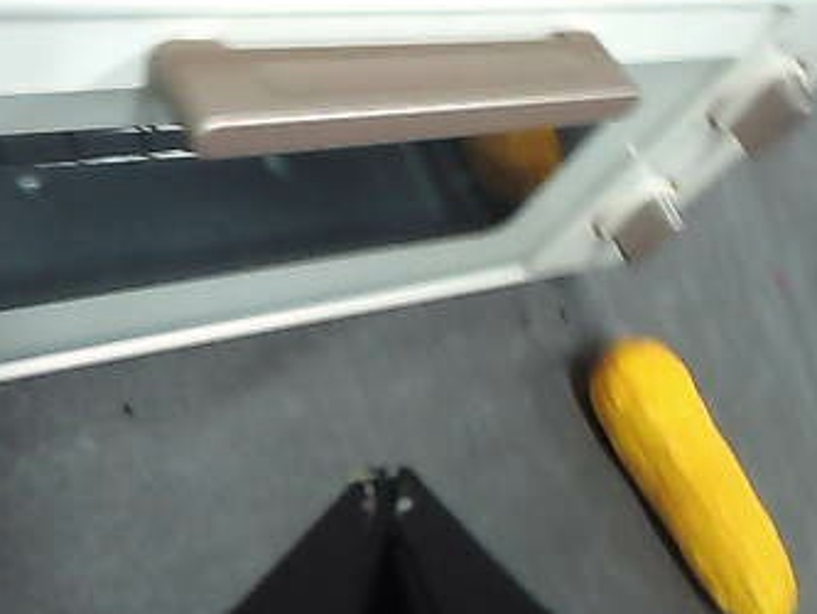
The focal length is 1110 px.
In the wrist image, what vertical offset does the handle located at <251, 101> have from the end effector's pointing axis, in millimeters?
22mm up

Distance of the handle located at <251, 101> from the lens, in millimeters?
245mm

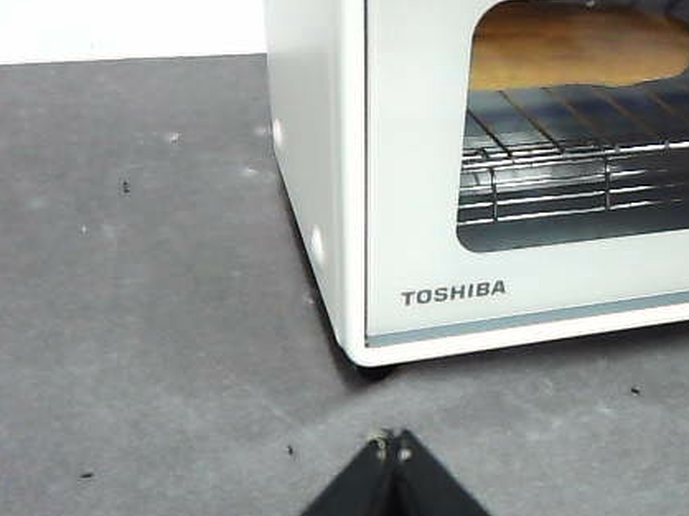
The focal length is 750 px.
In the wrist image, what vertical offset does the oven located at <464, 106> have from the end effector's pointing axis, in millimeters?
47mm up

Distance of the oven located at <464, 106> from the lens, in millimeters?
235mm

